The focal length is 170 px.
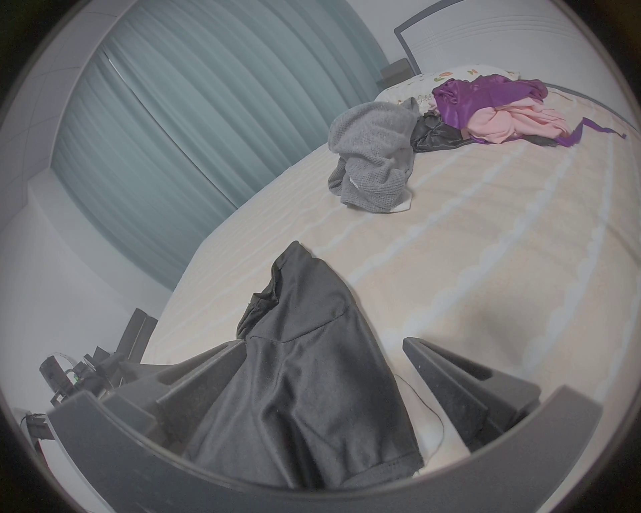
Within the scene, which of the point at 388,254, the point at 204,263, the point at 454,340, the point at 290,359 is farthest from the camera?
the point at 204,263

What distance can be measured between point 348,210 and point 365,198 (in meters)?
0.047

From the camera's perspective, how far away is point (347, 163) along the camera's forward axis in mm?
245

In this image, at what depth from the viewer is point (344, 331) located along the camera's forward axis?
5.63 inches

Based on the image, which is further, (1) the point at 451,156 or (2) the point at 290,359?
(1) the point at 451,156

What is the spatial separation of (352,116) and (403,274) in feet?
0.907

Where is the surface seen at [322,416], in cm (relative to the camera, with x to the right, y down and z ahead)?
(0.2, 12.3, 10.4)

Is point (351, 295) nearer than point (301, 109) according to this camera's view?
Yes

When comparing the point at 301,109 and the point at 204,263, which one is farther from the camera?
the point at 301,109

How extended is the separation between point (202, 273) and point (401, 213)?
2.255 ft

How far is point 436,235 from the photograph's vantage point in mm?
155

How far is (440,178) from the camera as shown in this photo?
0.202 meters

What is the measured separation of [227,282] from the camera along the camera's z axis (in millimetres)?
375

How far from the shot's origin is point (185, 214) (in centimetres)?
133.3

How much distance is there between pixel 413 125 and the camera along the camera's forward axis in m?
0.253

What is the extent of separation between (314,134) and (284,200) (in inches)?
38.31

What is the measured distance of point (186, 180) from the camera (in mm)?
1153

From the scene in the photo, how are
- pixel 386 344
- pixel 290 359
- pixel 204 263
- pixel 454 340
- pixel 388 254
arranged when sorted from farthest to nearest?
pixel 204 263, pixel 388 254, pixel 290 359, pixel 386 344, pixel 454 340

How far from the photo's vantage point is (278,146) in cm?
115.8

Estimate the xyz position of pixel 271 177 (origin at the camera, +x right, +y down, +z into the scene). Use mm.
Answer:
(-394, -642, 1300)

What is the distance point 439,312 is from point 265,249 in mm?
333

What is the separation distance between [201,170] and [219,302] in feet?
4.440

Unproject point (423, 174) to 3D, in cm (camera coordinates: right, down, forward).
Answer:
(16.2, -12.8, 22.9)
